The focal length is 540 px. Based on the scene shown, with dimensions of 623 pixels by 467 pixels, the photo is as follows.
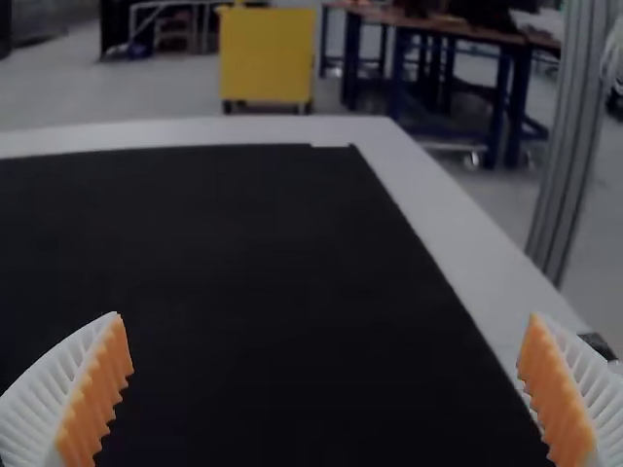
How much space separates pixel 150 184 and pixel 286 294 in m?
0.328

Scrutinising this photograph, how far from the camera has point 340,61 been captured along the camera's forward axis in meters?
5.311

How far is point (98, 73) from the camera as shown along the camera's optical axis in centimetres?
531.7

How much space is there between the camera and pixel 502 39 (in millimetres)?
2603

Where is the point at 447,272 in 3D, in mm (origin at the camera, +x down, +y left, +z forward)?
(29, -135, 554)

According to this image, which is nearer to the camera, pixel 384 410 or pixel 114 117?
pixel 384 410

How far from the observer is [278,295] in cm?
49.0

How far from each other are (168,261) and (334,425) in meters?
0.268

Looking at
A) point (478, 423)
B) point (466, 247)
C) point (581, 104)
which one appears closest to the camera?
point (478, 423)

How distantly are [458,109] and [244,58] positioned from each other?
1.794 metres

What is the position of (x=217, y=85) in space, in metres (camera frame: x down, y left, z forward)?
(-1.479, 0.933, 4.691)

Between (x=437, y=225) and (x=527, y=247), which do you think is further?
(x=527, y=247)

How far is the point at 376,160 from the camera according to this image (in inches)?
34.41

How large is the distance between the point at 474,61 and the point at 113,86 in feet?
12.483

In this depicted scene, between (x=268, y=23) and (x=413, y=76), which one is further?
(x=413, y=76)

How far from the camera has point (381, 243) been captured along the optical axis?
0.593m

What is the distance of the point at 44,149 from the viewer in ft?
2.882

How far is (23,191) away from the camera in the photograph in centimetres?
68.3

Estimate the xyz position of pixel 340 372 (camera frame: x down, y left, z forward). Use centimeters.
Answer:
(9.6, -1.6, 39.9)

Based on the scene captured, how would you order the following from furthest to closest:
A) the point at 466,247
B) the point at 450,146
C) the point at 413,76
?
the point at 413,76, the point at 450,146, the point at 466,247

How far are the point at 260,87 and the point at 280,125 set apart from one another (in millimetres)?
2894

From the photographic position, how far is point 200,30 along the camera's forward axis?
5.913m

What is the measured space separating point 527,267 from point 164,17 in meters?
6.231
